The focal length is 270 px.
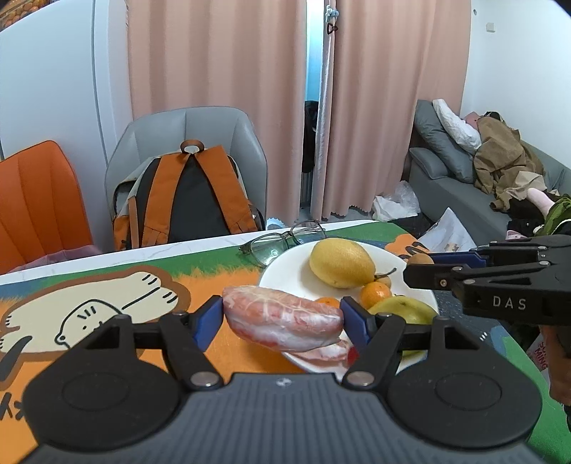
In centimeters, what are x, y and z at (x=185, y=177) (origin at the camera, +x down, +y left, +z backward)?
(-15.1, 24.2, -61.9)

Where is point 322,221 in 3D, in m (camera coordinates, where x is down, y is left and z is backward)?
(-0.116, -0.281, -1.867)

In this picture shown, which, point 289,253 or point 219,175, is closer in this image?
point 289,253

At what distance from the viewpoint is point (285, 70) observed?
4.018 feet

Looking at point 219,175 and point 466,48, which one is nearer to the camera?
point 219,175

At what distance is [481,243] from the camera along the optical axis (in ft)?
4.135

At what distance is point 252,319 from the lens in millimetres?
130

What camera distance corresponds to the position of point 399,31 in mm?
1208

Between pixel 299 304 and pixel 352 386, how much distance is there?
0.260 feet

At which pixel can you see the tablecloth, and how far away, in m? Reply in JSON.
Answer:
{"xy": [107, 303], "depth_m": 0.290}

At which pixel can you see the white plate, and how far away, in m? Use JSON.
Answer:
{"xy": [286, 275], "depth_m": 0.314}

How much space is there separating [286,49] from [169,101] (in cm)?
67.2

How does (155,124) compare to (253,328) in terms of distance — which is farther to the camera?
(155,124)

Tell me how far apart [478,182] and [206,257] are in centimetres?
193.4

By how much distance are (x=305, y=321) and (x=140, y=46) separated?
1437mm

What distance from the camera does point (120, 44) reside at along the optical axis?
0.719 m

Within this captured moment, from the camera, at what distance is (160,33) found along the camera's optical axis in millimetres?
902

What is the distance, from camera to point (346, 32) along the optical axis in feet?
3.700

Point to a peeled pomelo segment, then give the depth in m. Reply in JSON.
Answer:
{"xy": [282, 323], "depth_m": 0.128}

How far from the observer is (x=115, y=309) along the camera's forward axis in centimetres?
28.5

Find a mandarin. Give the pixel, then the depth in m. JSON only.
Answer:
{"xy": [375, 294], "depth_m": 0.278}
